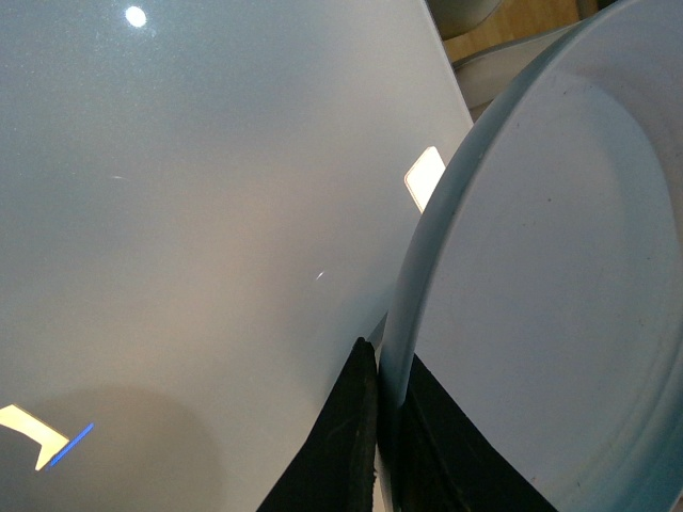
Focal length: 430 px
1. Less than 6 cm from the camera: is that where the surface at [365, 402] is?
no
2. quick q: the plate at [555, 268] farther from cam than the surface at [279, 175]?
no
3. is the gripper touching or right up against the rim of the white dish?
yes, it is
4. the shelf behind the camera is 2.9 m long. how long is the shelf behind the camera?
the shelf behind the camera is 2.9 m long.
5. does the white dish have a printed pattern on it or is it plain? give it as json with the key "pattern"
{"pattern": "plain"}
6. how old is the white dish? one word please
unknown
